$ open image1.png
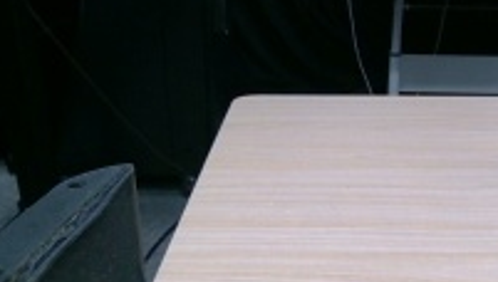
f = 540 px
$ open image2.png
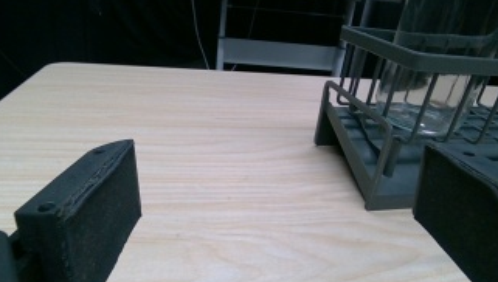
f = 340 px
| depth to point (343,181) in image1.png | 0.33 meters |
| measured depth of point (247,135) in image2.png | 0.31 meters |
